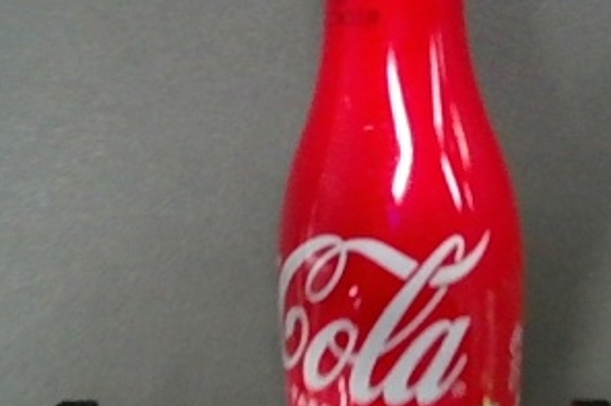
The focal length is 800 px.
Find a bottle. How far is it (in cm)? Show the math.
Pixel: (401, 246)
Edge pixels: (281, 243), (521, 243)
Span in the image = 521 − 281 = 240 px
Real span ≈ 4.3 cm
Distance = focal length × real span ÷ span in the image = 800 × 4.3 ÷ 240 = 14.3 cm
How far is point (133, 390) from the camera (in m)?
0.199
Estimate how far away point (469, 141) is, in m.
0.139
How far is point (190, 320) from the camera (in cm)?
19.5
